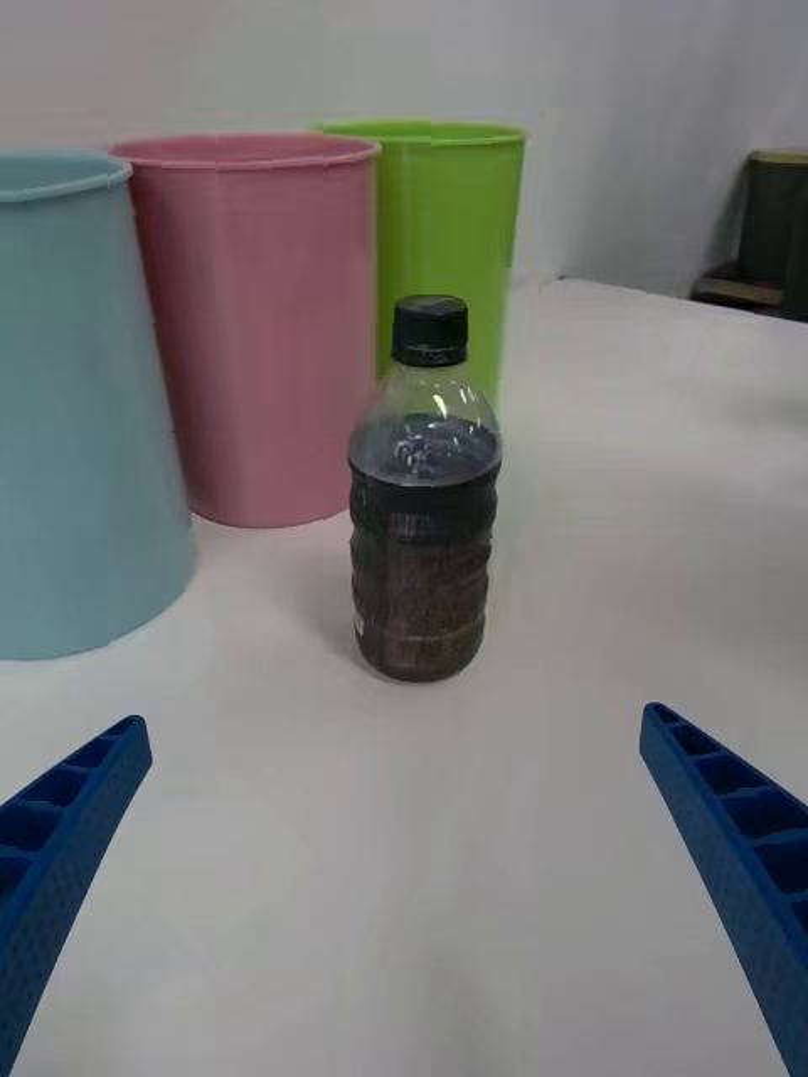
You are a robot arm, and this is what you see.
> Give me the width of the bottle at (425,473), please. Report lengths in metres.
0.062 metres.
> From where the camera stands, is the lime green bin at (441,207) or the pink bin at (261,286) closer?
The pink bin.
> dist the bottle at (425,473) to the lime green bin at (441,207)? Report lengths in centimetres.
26.1 centimetres.
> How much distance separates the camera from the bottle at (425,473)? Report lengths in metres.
0.269 metres.
